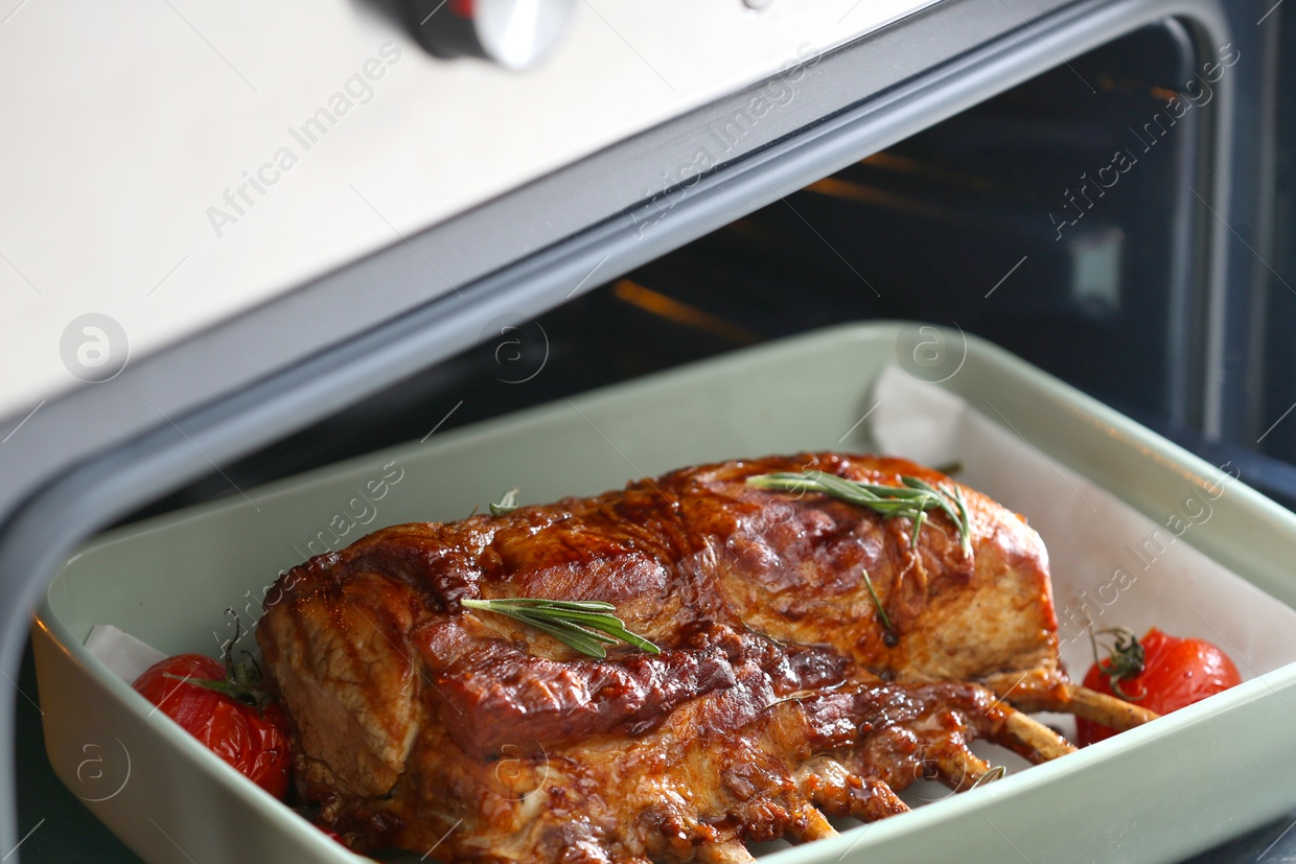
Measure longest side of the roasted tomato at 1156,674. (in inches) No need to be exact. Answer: About 2 in
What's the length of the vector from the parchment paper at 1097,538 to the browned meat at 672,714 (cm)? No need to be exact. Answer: About 19 cm
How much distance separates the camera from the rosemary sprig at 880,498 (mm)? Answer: About 711 mm
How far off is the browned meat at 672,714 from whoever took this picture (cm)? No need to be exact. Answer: About 66 cm
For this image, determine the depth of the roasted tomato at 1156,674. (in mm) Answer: About 735 mm
